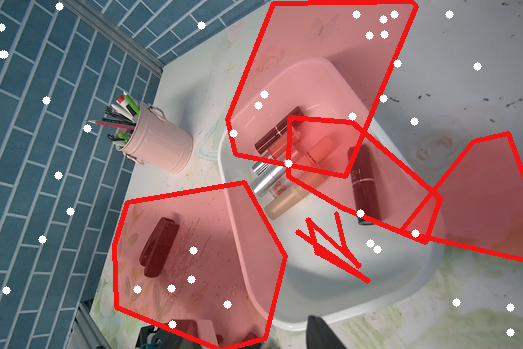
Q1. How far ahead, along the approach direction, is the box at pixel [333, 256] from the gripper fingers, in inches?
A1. 4.9in

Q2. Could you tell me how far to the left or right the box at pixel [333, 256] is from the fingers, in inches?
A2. right by 3.7in

